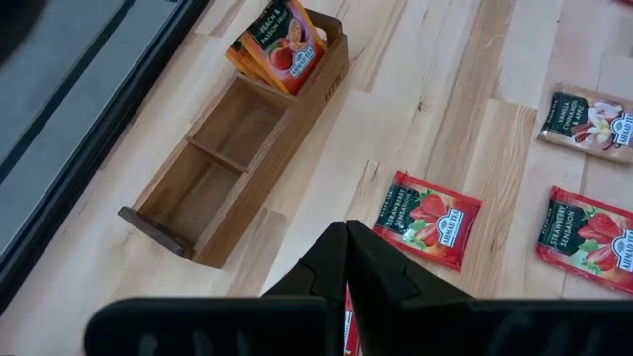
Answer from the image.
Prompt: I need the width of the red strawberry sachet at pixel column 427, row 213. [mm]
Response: approximately 74 millimetres

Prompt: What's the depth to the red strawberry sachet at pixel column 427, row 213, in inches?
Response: approximately 10.8 inches

